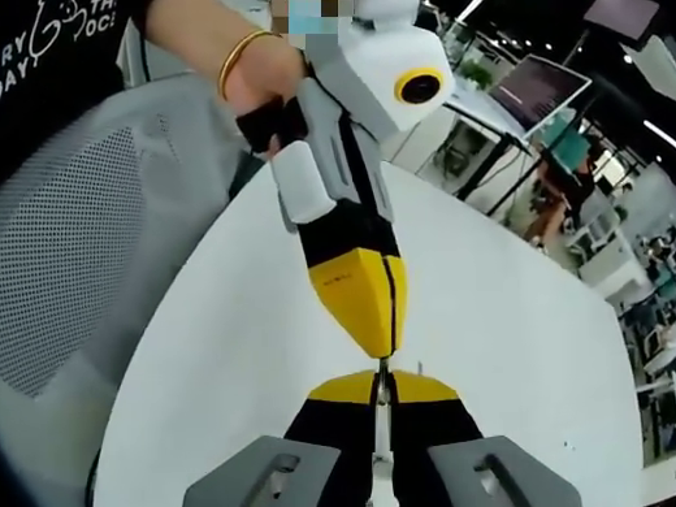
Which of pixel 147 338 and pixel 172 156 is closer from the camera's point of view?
pixel 147 338

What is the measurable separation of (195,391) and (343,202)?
202 mm

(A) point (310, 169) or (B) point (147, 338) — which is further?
(B) point (147, 338)

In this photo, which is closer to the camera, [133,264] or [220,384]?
[220,384]

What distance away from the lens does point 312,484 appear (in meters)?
0.044

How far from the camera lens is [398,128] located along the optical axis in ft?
0.518

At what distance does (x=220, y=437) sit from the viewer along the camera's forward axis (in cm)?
17.3

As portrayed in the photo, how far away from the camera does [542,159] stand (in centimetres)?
131.1

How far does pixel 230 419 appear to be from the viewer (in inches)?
7.35

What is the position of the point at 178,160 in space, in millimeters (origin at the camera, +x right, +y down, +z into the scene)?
(-169, -94, 242)

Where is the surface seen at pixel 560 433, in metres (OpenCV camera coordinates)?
(0.341, 0.295, 0.257)

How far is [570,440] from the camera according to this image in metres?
0.251

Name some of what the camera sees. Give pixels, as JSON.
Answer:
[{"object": "thin cotter pin", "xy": [384, 390]}]

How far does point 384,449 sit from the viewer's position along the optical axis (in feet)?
0.677

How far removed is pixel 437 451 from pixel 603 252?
3.741 meters

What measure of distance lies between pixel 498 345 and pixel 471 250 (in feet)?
0.585

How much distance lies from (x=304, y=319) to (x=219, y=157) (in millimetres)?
215

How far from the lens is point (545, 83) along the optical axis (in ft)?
1.460
